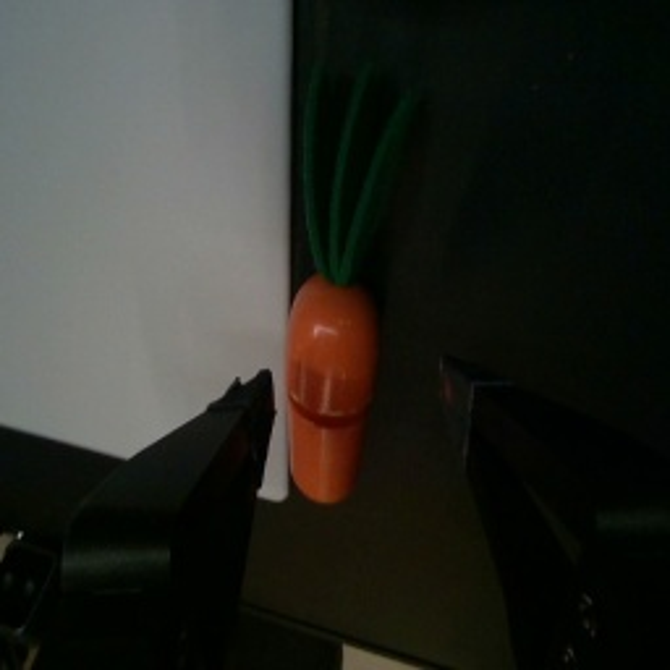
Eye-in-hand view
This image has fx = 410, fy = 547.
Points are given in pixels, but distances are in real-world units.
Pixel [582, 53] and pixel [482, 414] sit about 88 mm from each other.
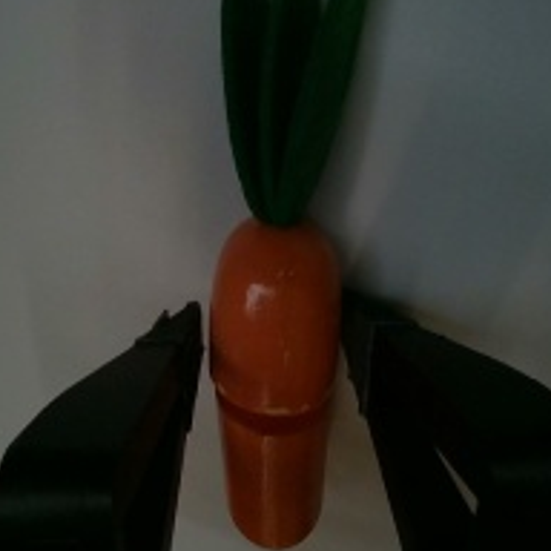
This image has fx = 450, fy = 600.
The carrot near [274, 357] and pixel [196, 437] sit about 76 mm from each other.
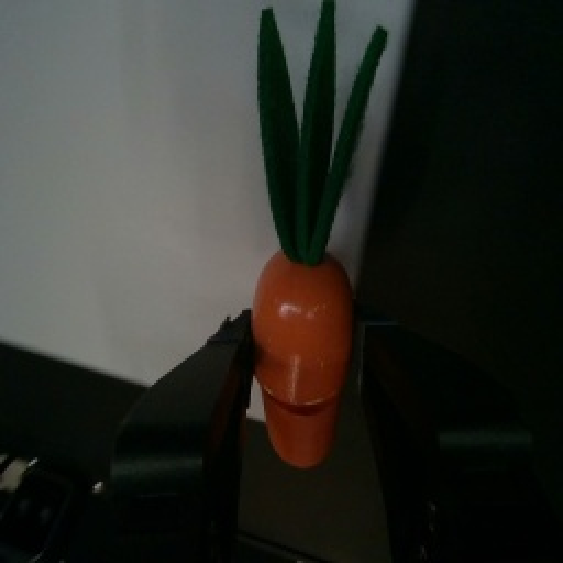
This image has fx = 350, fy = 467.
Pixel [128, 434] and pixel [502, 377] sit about 162 mm from each other.
